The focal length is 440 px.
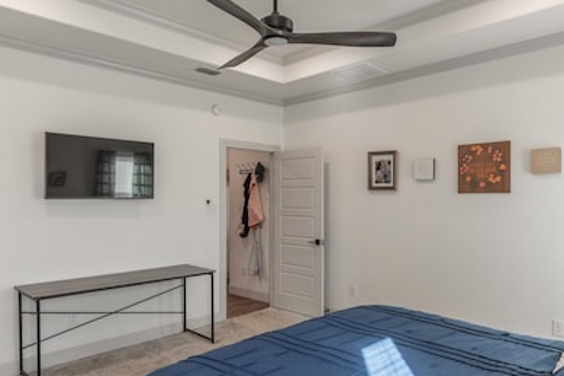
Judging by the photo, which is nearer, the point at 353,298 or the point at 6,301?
the point at 6,301

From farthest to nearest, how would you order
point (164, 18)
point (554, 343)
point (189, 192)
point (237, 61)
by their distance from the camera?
point (189, 192)
point (164, 18)
point (237, 61)
point (554, 343)

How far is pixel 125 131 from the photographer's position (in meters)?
4.19

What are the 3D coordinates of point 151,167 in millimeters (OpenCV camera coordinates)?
(-1260, -195, 4247)

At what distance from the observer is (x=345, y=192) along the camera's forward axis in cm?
497

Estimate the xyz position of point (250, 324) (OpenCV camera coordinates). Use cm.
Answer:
(-35, 150, 482)

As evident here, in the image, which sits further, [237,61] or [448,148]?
[448,148]

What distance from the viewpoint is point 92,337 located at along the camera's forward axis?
155 inches

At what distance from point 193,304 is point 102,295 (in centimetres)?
102

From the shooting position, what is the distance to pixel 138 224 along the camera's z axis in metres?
4.27

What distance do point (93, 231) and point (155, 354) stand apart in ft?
4.07

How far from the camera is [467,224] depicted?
3.97m

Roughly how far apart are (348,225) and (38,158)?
313 cm

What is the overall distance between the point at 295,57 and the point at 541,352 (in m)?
3.54

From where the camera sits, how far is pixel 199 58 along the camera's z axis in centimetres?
403

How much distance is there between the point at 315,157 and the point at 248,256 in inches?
77.5

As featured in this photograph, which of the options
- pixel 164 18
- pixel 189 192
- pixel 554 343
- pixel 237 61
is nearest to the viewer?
pixel 554 343

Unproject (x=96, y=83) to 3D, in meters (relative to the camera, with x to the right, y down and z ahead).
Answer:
(-1.68, -0.95, 4.00)

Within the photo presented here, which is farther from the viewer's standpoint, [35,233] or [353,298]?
[353,298]

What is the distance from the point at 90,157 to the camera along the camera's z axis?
12.5ft

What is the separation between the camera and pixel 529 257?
360cm

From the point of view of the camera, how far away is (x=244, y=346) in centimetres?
222

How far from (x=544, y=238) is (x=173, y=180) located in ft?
11.3
